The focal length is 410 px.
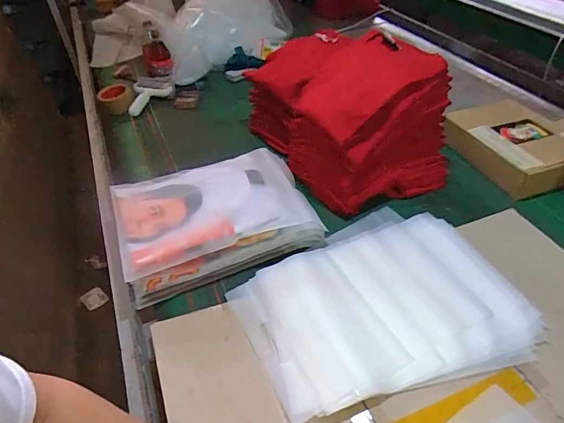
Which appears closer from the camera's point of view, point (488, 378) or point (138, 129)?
point (488, 378)

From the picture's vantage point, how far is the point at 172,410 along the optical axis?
0.567 m

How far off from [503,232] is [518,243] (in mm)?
33

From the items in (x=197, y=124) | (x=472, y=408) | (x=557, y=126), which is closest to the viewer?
(x=472, y=408)

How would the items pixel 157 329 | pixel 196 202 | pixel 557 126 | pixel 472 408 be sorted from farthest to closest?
pixel 557 126 > pixel 196 202 > pixel 157 329 > pixel 472 408

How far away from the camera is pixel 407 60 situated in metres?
0.829

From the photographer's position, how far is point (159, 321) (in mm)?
664

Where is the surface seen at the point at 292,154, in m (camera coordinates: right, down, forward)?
(0.025, -0.133, 0.955)

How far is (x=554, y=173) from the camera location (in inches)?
34.86

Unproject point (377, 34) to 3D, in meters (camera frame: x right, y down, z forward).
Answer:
(0.212, -0.394, 0.913)

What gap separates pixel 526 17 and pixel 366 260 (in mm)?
1840

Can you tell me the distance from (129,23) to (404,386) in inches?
58.67

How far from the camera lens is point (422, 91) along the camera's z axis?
81.7cm

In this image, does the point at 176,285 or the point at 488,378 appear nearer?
the point at 488,378

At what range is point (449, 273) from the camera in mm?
707

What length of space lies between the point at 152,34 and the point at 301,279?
3.503 feet

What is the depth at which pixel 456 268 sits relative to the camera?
0.718m

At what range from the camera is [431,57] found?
82.5cm

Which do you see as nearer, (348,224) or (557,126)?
(348,224)

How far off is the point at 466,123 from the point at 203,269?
83.7 centimetres

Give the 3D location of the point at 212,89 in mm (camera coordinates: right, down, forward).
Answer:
(-221, -388, 1301)

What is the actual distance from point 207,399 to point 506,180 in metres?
0.746

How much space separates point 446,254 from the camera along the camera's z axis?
73.9 cm
